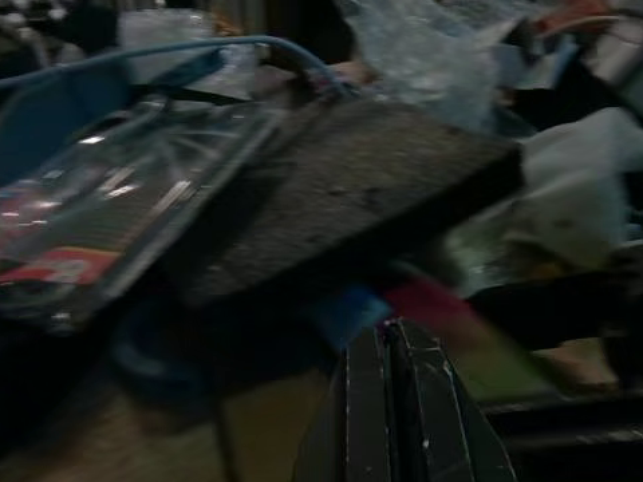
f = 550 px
Of the two, the surface at (123, 466) and the surface at (117, 164), the one nearest the camera is the surface at (123, 466).
Relative to the camera, the surface at (411, 146) sits at a depth of 8.8 inches.
The range from the camera to the surface at (141, 204) is 7.4 inches.
The camera sees the surface at (4, 109) at a depth of 9.7 inches.
Measured from the camera, the surface at (35, 177) is 8.8 inches away.
In camera coordinates, the surface at (328, 233) has a depth of 7.1 inches.
